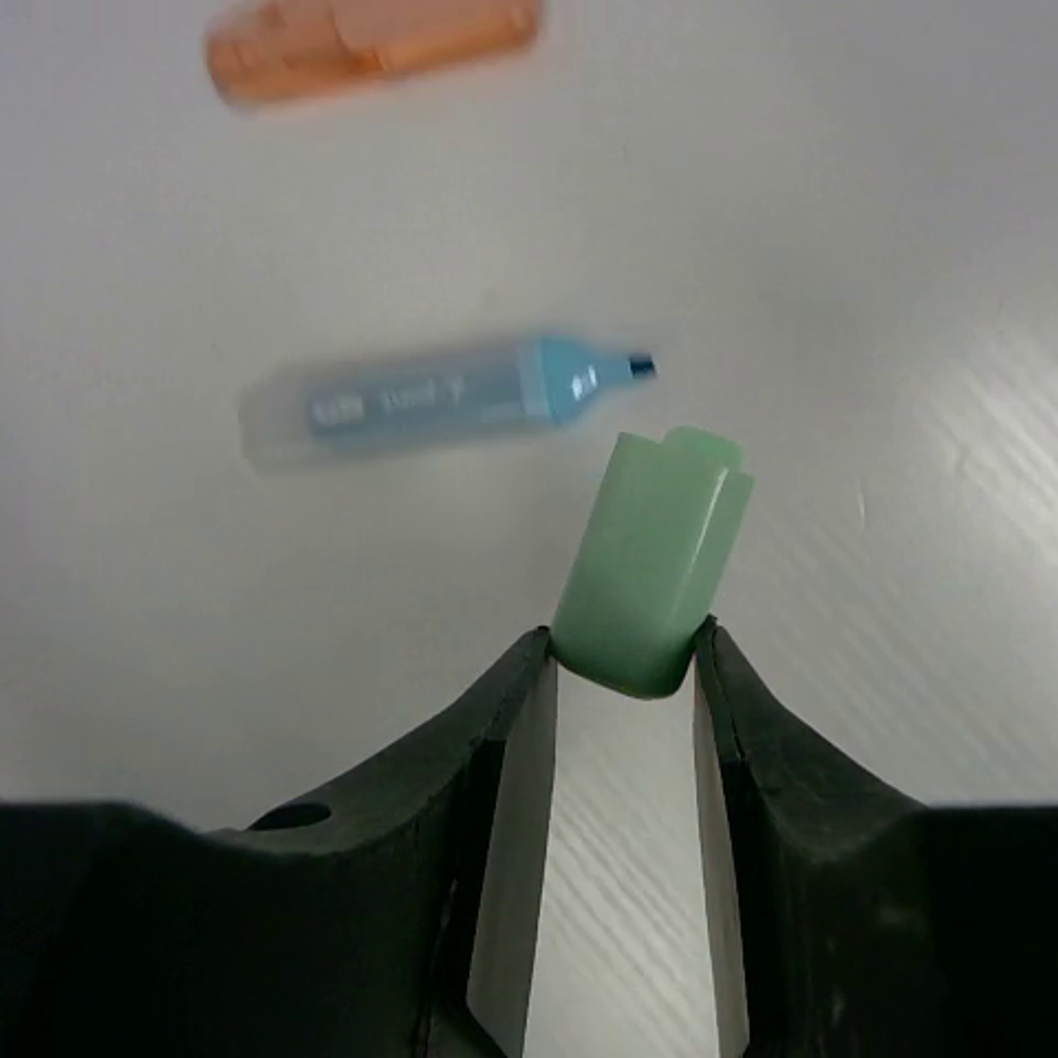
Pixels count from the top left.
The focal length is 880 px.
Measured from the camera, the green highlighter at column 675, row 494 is 13.8 centimeters away.
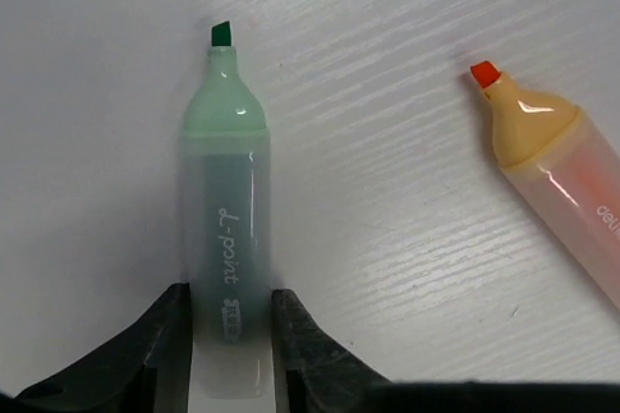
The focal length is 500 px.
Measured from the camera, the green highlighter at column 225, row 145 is 12.7 centimeters away.
